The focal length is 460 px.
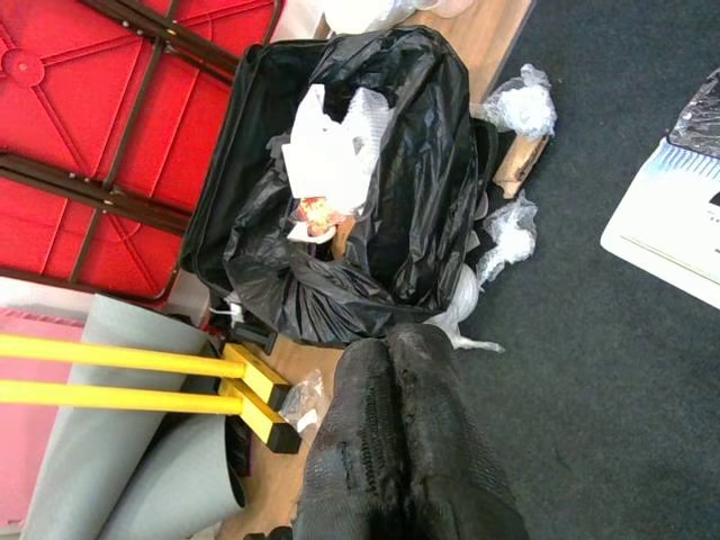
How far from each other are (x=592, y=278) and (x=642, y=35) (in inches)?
13.55

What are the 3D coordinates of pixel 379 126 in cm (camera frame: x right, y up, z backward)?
(2.0, 22.0, -70.5)

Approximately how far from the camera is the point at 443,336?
9.0 centimetres

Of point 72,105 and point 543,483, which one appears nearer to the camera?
point 543,483

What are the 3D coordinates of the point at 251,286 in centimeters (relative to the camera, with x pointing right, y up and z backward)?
(-19.4, -2.9, -77.4)

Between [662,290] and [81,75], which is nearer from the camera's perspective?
[662,290]

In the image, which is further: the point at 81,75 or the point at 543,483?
the point at 81,75

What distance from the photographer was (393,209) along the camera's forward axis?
68.1 cm

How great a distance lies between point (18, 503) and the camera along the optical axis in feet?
3.743

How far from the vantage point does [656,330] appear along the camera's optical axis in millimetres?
528

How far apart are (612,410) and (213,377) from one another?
3.031 feet

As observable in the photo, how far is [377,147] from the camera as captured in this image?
2.307 ft

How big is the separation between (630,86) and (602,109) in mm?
43

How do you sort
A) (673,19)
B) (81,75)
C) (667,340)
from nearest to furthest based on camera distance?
(667,340)
(673,19)
(81,75)

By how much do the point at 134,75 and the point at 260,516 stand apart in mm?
1010

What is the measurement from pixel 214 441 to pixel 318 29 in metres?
1.078

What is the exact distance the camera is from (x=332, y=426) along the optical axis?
6.9 centimetres

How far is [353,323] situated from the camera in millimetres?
647

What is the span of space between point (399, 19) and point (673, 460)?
996mm

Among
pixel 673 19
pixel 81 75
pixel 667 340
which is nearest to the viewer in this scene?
pixel 667 340

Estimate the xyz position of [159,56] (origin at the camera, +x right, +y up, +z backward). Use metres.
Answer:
(-0.454, 0.466, -0.996)

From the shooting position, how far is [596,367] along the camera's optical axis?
22.31 inches

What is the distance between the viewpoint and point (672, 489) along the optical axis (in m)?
0.484
